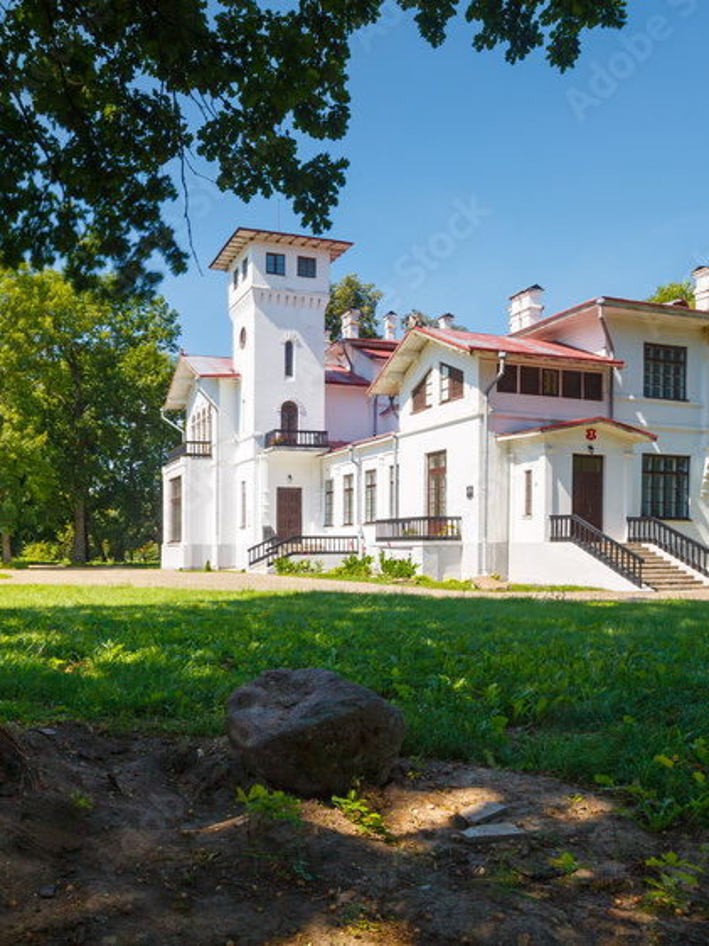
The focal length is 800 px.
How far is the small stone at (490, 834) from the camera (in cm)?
285.2
